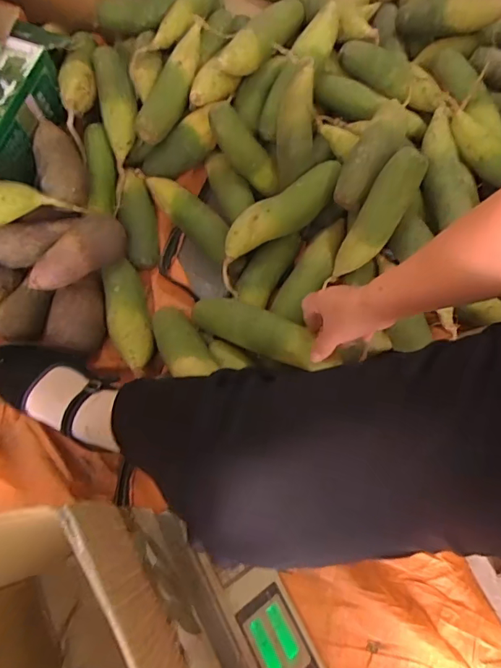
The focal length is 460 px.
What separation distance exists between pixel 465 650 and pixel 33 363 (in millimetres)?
627

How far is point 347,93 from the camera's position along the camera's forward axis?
74.6cm

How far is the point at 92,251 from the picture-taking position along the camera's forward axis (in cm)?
63.6

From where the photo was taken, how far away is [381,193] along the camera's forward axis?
1.949 ft

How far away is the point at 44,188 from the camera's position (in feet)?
2.148

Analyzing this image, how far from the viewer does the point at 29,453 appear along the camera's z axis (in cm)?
62.6

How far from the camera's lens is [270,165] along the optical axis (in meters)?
0.719

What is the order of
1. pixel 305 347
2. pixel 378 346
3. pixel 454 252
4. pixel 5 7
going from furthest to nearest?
pixel 5 7 → pixel 378 346 → pixel 305 347 → pixel 454 252

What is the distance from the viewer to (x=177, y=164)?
75.5cm

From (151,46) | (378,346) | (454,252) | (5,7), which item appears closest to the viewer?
(454,252)

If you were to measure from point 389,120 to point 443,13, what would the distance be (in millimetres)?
295

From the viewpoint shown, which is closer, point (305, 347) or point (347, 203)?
point (305, 347)

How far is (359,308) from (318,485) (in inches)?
10.05

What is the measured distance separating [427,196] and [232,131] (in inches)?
11.74

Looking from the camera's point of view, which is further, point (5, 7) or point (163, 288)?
point (5, 7)

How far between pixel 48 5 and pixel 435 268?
0.980 meters

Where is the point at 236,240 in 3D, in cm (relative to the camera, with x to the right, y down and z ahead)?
(-2.0, -13.3, 66.0)

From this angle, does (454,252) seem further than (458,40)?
No

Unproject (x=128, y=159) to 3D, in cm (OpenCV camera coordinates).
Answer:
(-20.4, -29.2, 77.0)

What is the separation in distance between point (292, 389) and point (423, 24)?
2.687 feet

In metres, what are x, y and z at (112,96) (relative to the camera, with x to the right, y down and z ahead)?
(-0.216, -0.371, 0.717)

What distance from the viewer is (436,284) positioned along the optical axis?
0.381 m

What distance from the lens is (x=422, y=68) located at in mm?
743
